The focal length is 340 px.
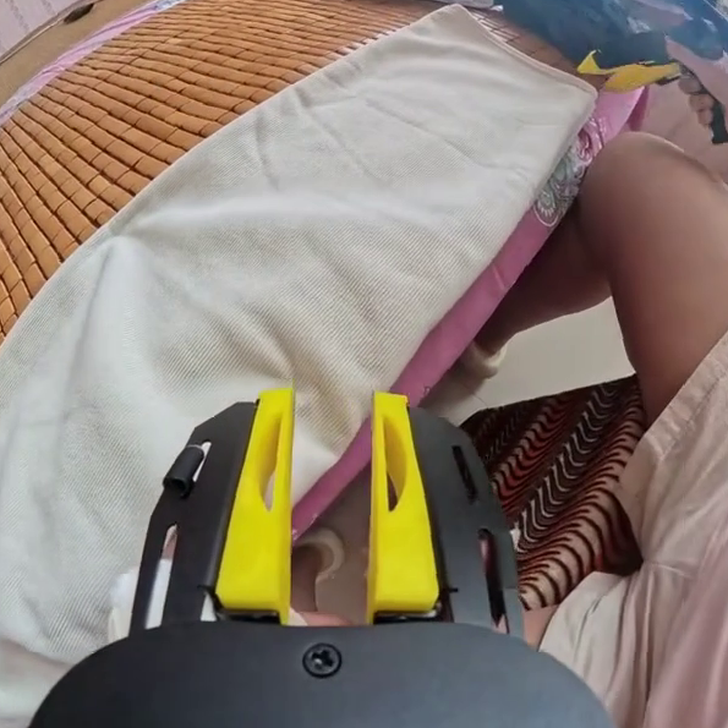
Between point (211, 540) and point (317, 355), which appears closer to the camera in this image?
point (211, 540)

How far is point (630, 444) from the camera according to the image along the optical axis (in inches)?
9.08

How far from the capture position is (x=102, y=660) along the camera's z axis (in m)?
0.03

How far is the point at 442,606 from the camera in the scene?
0.191 feet

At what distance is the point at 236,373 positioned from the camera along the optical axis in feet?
0.61

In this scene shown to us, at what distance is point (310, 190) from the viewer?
0.746ft

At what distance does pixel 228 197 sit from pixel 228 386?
14.4cm

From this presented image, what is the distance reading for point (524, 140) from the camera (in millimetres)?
260

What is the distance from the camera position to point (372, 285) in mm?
200

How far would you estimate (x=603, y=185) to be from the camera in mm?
288

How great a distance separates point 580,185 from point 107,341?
482 mm

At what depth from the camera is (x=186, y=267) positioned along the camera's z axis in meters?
0.20

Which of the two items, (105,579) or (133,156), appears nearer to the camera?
(105,579)

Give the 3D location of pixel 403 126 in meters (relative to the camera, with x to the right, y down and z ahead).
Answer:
(0.036, -0.204, 0.258)

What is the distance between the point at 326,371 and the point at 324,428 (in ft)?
0.10

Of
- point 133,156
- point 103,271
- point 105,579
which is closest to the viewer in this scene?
point 105,579

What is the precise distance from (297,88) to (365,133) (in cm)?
9.5

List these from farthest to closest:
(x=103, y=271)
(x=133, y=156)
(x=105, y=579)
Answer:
(x=133, y=156)
(x=103, y=271)
(x=105, y=579)

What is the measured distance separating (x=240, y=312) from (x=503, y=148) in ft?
0.84

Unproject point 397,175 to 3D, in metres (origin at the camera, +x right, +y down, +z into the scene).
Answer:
(0.026, -0.140, 0.236)

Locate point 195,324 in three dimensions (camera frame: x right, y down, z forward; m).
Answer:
(-0.101, -0.025, 0.191)

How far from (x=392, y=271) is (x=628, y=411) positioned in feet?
0.78
